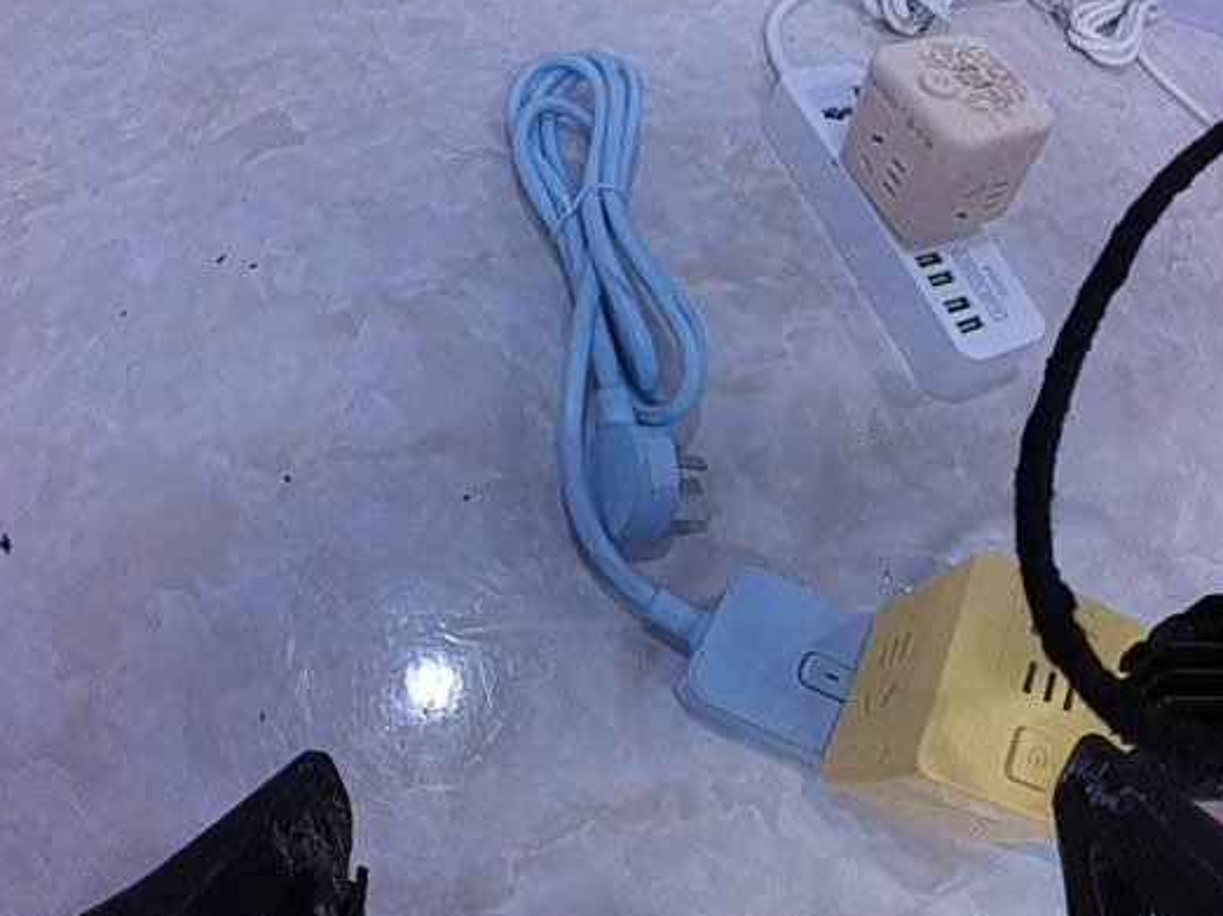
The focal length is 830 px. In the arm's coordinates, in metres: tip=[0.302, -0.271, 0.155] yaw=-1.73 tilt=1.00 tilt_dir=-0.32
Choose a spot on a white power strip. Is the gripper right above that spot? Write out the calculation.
White power strip: at (952, 301)
Going straight down, the gripper lands at: (579, 814)
Error right in the picture ≈ 0.130 m
Error up in the picture ≈ 0.178 m
Picture right, in the arm's axes = (cos(yaw), sin(yaw)) = (cos(-1.73), sin(-1.73)) = (-0.159, -0.987)
Picture up, in the arm's axes = (-sin(yaw), cos(yaw)) = (0.987, -0.159)
Move = error right × picture right + error up × picture up = 0.130 × (-0.159, -0.987) + 0.178 × (0.987, -0.159) = (0.155, -0.157) m
Goal = tip + move = (0.302, -0.271) + (0.155, -0.157) = (0.457, -0.428) m
Distance to move = √(0.155² + (-0.157)²) = 0.221 m
Lined up (within 0.02 m)? 0.221 ≥ 0.02, so no
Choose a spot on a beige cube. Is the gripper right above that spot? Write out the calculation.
Beige cube: at (952, 130)
Going straight down, the gripper lands at: (579, 814)
Error right in the picture ≈ 0.105 m
Error up in the picture ≈ 0.202 m
Picture right, in the arm's axes = (cos(yaw), sin(yaw)) = (cos(-1.73), sin(-1.73)) = (-0.159, -0.987)
Picture up, in the arm's axes = (-sin(yaw), cos(yaw)) = (0.987, -0.159)
Move = error right × picture right + error up × picture up = 0.105 × (-0.159, -0.987) + 0.202 × (0.987, -0.159) = (0.183, -0.136) m
Goal = tip + move = (0.302, -0.271) + (0.183, -0.136) = (0.485, -0.407) m
Distance to move = √(0.183² + (-0.136)²) = 0.228 m
Lined up (within 0.02 m)? 0.228 ≥ 0.02, so no
